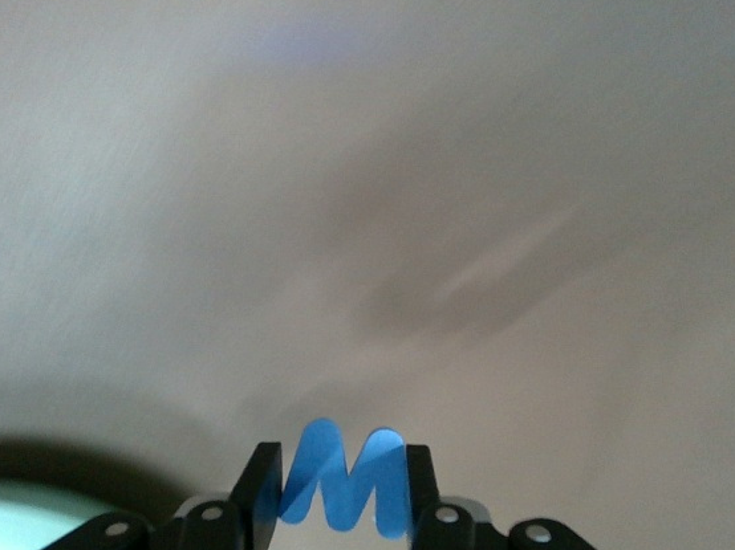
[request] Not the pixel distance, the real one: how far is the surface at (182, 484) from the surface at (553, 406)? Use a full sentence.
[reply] Measured point to point, the surface at (182, 484) and the surface at (553, 406) are 176 mm apart.
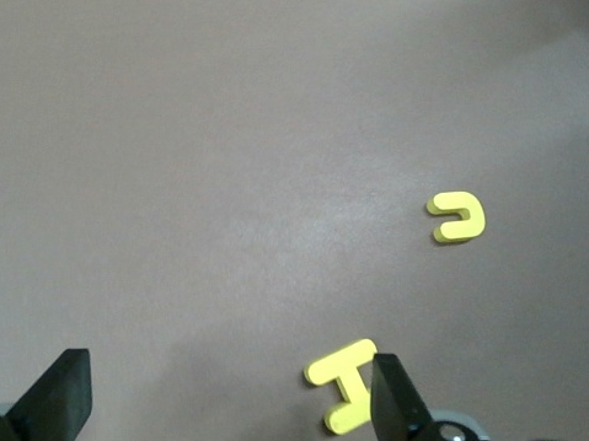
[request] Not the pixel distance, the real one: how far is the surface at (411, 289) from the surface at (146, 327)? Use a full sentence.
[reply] Measured point to point, the surface at (411, 289) and the surface at (146, 327) are 121 mm apart.
